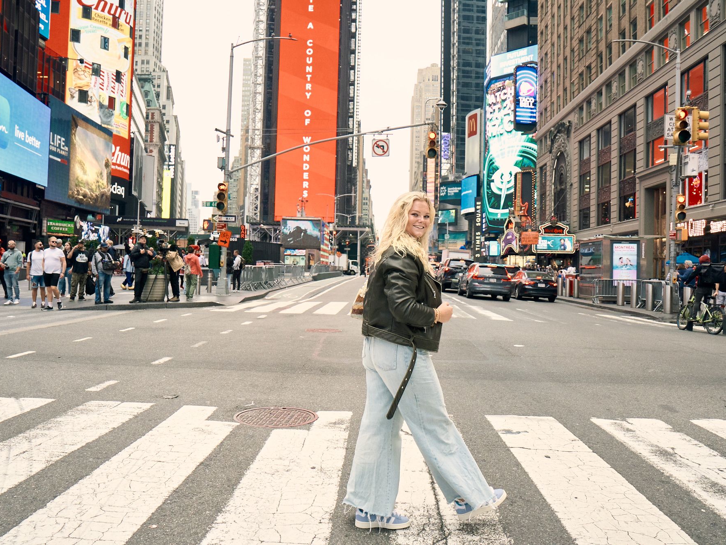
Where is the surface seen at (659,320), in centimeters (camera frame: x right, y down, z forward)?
(899, 145, 1965)

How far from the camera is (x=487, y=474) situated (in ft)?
13.8

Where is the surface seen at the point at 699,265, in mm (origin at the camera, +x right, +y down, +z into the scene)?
(8117, -166, 15635)

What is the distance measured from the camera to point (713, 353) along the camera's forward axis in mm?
10977

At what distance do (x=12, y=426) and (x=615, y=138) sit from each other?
45.3 m

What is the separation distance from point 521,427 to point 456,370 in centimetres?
296

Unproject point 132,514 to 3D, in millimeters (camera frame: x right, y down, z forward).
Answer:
(-1214, 1277, 3367)

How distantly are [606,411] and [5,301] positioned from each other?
55.8 feet

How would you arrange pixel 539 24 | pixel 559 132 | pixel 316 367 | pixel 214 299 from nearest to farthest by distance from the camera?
pixel 316 367 → pixel 214 299 → pixel 559 132 → pixel 539 24

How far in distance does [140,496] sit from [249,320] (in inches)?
448

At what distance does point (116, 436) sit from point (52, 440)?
1.46ft

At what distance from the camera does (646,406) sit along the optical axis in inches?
256

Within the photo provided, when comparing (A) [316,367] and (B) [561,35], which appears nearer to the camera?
(A) [316,367]

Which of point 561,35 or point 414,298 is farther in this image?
point 561,35

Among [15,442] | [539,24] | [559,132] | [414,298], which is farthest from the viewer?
[539,24]

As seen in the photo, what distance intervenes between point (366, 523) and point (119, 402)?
3.59 meters

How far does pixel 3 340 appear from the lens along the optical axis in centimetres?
1002

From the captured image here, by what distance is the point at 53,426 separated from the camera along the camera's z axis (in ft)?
16.7

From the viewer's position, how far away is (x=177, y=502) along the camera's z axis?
355 centimetres

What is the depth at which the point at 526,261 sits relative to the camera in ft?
223

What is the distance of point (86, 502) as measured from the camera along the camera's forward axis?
3.51 m

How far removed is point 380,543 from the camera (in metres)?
3.11

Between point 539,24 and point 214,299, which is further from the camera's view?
point 539,24
